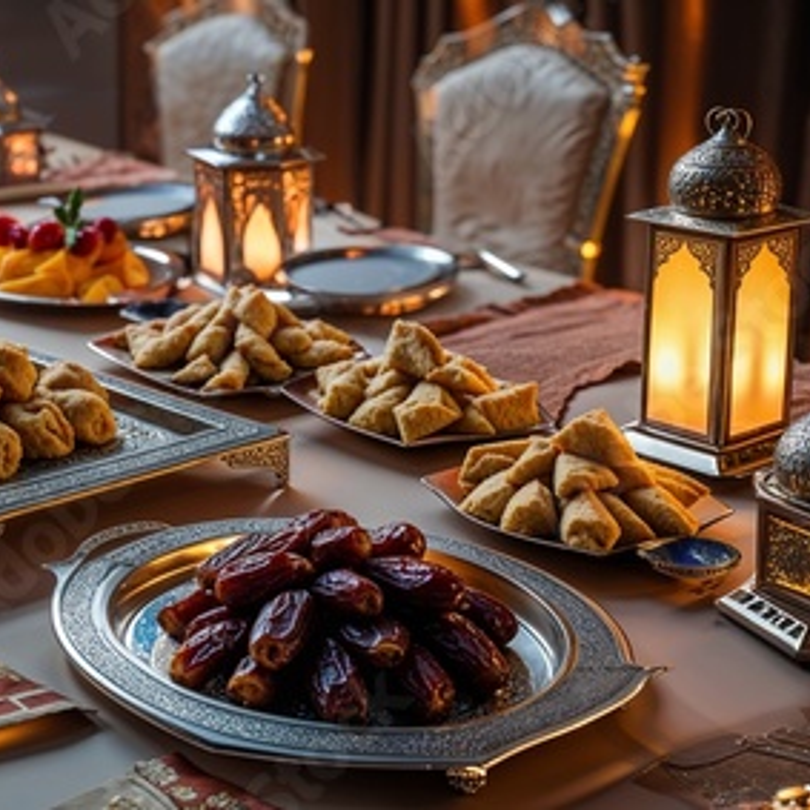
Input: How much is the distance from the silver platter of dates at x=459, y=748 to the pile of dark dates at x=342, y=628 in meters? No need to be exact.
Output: ~0.1 metres
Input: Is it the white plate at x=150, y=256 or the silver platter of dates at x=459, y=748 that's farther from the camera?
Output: the white plate
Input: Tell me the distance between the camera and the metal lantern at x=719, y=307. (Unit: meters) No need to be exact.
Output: ~2.1 metres
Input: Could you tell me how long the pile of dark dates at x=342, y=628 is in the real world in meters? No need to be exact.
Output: ~0.2 metres
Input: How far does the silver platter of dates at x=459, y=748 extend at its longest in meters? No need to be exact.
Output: ~0.4 metres
